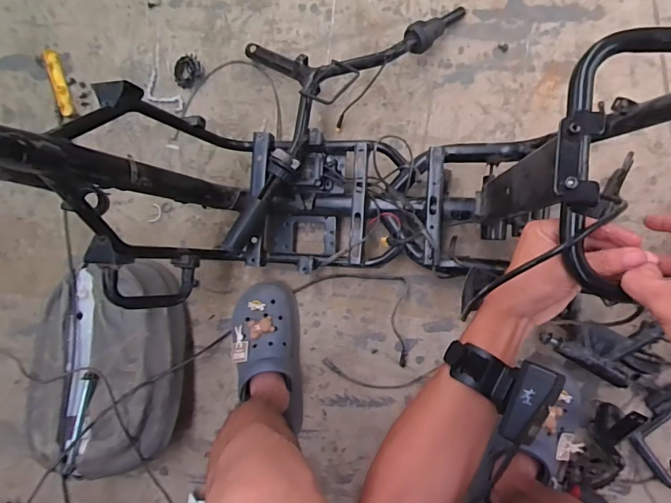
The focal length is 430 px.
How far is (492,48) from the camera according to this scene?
794mm

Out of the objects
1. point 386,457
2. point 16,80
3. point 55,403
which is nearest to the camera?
point 386,457

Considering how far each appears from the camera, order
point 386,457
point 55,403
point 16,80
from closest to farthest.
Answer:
1. point 386,457
2. point 55,403
3. point 16,80

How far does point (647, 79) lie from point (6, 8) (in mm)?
1216

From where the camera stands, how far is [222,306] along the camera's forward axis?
77.0cm

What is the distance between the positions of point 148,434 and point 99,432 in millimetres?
73

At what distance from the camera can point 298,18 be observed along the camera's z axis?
2.736 ft

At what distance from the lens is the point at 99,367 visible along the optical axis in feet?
2.257

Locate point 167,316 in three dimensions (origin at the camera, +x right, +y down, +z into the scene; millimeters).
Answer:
(-277, 108, 714)

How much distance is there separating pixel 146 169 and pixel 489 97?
1.963 ft

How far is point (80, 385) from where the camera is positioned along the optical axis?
0.674 meters

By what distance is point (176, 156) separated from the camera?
813 mm

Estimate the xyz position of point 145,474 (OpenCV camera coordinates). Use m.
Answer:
(-0.318, 0.376, 0.728)

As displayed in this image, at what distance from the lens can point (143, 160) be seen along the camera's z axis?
80.6 cm

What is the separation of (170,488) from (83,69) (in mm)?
777

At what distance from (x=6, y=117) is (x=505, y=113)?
917mm

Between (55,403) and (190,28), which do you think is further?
(190,28)

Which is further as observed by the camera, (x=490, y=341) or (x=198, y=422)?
(x=198, y=422)

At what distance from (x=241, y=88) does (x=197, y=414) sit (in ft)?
1.971

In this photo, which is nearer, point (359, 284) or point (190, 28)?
point (359, 284)

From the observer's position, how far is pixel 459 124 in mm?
781

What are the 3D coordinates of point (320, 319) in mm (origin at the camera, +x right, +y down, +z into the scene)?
(-26, 120, 760)

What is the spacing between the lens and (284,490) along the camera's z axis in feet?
1.045
